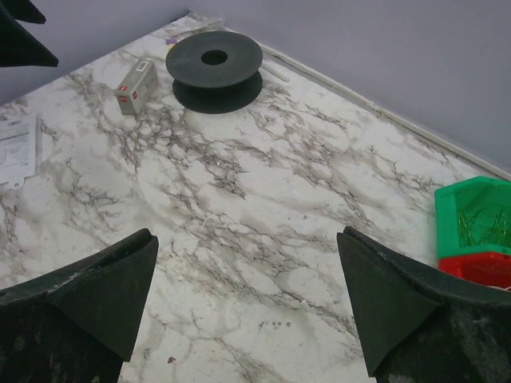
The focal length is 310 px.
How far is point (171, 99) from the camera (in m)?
0.670
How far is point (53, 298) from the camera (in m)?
0.075
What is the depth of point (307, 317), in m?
0.419
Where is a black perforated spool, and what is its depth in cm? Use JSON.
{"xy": [213, 65], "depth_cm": 62.4}
